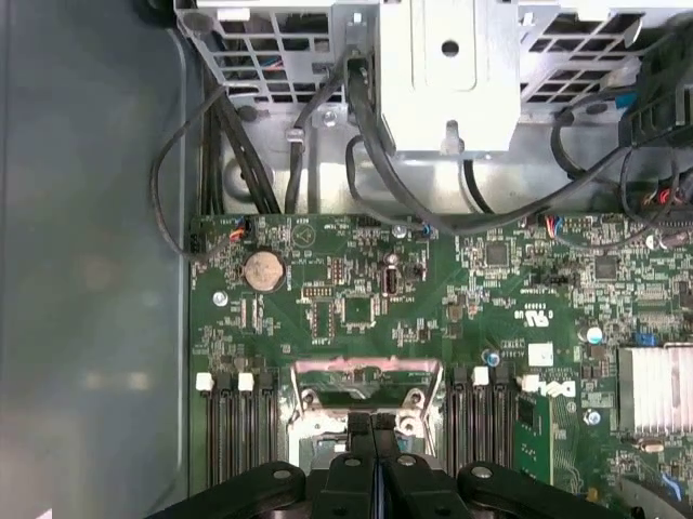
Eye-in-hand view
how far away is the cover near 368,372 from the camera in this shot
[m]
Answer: 0.224
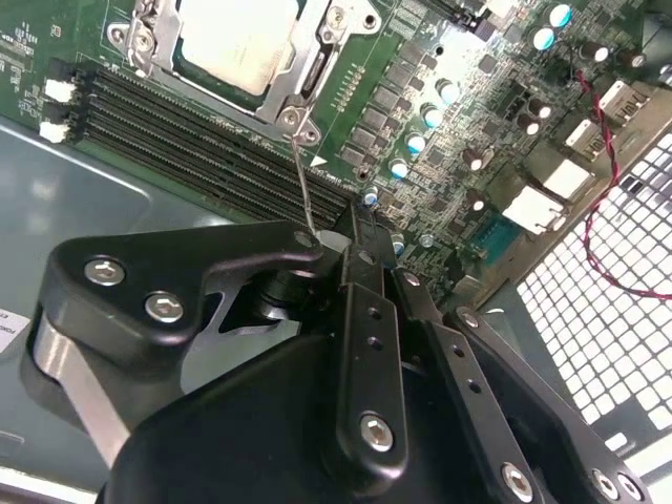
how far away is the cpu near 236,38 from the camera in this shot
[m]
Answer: 0.172
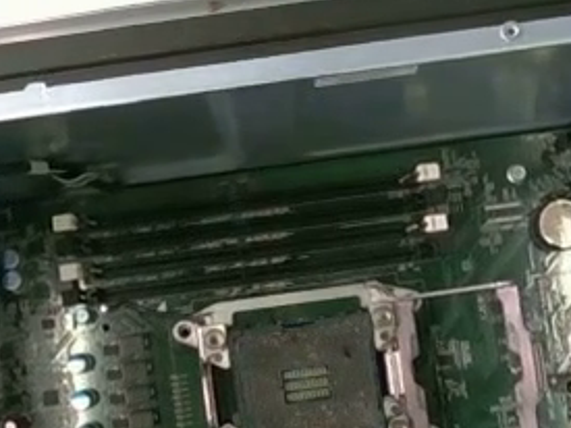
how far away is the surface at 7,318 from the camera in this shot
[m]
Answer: 0.339
